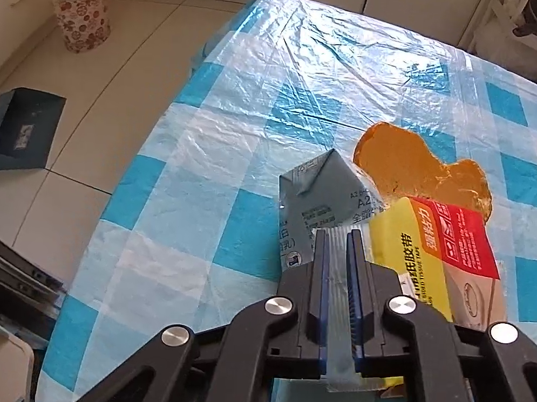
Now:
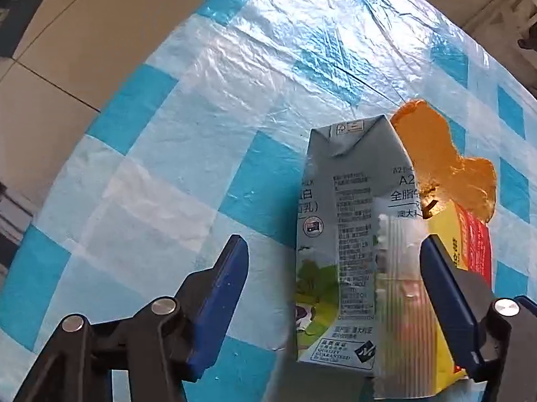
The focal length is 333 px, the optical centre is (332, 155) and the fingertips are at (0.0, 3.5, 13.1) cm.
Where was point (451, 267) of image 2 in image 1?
[360, 265]
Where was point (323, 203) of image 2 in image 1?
[298, 238]
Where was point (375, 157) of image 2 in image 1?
[332, 187]
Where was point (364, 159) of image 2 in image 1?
[324, 191]
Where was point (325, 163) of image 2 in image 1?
[293, 202]
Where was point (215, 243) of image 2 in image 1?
[213, 289]
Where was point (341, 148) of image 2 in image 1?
[302, 186]
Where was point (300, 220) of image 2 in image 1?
[283, 257]
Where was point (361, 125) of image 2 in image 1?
[316, 162]
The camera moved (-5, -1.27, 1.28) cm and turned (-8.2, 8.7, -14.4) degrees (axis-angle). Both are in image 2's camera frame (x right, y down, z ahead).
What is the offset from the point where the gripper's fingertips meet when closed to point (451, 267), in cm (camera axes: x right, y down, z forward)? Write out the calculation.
Same point in image 1: (360, 265)
Lens distortion: large, but it has little effect on this depth
Without the rotation = (360, 265) rotated by (8.2, -8.7, 14.4) degrees = (288, 212)
Disparity in x = 288 - 451 = -163 px
Pixels from centre = 288 - 332 = -44 px
Depth = (focal length * move right - pixels from centre * move ahead) / disparity = (333 * (-5) - (-44) * 1.28) / (-163) = (-1665 - (-56.32)) / (-163) = -1608.68 / (-163) = 9.9 cm
Right of the camera ≈ 3.8 cm
Down from the camera ≈ 3.6 cm
Offset = (right, down, depth) - fingertips = (3.8, 3.6, 9.9) - (0.0, 3.5, 13.1) = (3.8, 0.1, -3.2) cm
Between the fingers? maybe
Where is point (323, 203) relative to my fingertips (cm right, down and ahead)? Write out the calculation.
Same point in image 1: (298, 238)
Lens distortion: small
Without the rotation = (298, 238) rotated by (8.2, -8.7, 14.4) degrees = (234, 174)
Disparity in x = 234 - 323 = -89 px
Pixels from centre = 234 - 332 = -98 px
Depth = (focal length * move right - pixels from centre * move ahead) / disparity = (333 * (-5) - (-98) * 1.28) / (-89) = (-1665 - (-125.44)) / (-89) = -1539.56 / (-89) = 17.3 cm
Right of the camera = (x - centre x) * depth / focal length = (323 - 332) * 17.3 / 333 = -0.5 cm
Down from the camera = (y - centre y) * depth / focal length = (203 - 155) * 17.3 / 333 = 2.5 cm
Offset = (right, down, depth) - fingertips = (-0.5, 2.5, 17.3) - (0.0, 3.5, 13.1) = (-0.5, -1.0, 4.2) cm
Between the fingers? no
